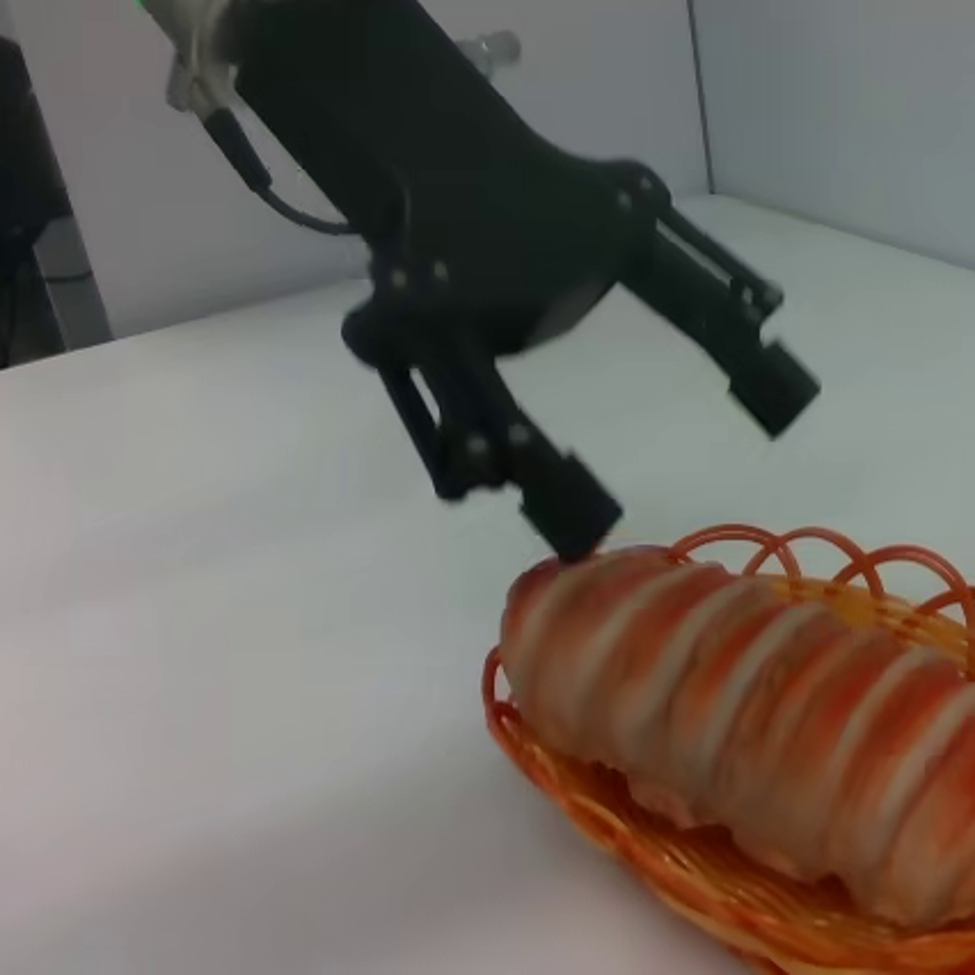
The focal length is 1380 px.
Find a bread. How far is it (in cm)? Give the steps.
Location: (793, 726)
Edges: (737, 841), (838, 616)
Apparent size = √((838 − 737)² + (841 − 616)²) = 247 px
Real size ≈ 5.5 cm
Distance = focal length × real size ÷ apparent size = 1380 × 5.5 ÷ 247 = 30.7 cm
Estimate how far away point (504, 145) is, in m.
0.315
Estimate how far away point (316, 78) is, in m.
0.311
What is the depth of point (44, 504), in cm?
60.3
